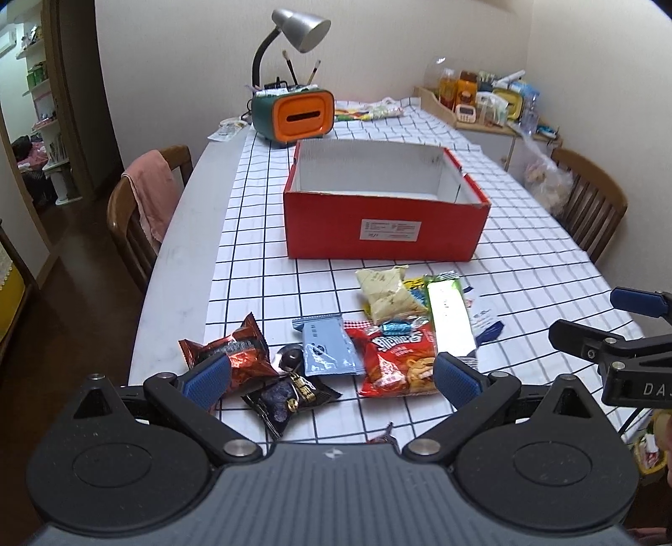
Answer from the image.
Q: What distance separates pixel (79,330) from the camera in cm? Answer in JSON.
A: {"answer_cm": 120.6}
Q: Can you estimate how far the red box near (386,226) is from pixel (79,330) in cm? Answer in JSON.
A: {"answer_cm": 161.6}
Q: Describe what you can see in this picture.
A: Black robot gripper parts are in front of a dining table with a checked cloth, where packaged snacks lie beside an open box and a desk lamp stands at the far end.
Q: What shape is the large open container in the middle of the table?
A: It is rectangular.
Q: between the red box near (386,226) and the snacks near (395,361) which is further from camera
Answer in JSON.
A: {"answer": "red box"}
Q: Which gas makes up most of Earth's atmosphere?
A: Nitrogen
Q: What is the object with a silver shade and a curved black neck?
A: It is a desk lamp.
